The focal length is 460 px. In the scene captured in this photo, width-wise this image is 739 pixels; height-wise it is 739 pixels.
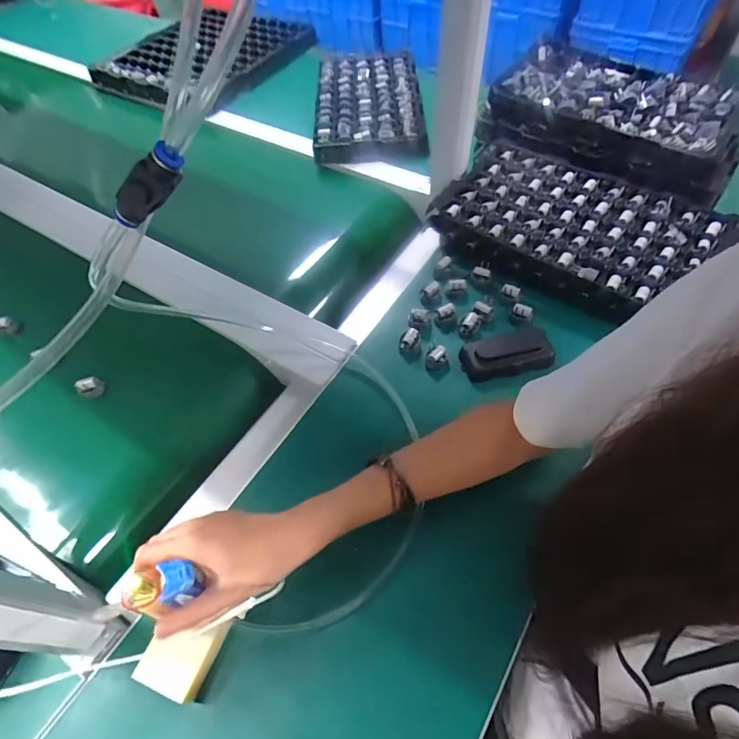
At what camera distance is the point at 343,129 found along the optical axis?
81.6 cm

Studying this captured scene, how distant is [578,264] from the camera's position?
0.57 metres

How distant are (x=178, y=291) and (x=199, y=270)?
0.144 feet

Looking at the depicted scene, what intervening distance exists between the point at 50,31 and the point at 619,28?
2.18m

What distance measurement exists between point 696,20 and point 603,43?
0.38 meters

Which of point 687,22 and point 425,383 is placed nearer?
point 425,383

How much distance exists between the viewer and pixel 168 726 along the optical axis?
371 mm

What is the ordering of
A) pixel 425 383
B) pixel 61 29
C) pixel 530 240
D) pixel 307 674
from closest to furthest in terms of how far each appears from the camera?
pixel 307 674 → pixel 425 383 → pixel 530 240 → pixel 61 29

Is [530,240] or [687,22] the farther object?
[687,22]

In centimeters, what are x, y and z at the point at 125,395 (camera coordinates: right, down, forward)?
(-31.1, 3.4, 58.4)

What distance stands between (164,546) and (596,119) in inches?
31.37

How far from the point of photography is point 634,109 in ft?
2.30

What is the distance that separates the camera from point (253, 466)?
0.54m

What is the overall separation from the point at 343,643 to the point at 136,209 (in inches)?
14.77

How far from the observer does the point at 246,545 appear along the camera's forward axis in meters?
0.36

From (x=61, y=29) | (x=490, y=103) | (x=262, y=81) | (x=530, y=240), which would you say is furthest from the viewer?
(x=61, y=29)

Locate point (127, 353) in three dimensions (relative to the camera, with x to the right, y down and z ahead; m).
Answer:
(-0.305, -0.021, 0.578)

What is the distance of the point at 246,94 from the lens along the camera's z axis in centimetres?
102.9

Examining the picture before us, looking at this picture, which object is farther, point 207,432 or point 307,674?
point 207,432

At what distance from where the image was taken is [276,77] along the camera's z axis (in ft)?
3.26

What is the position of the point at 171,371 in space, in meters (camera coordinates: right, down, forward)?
(-0.259, 0.003, 0.598)

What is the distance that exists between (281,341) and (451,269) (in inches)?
10.18

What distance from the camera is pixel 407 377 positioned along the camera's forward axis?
0.55m
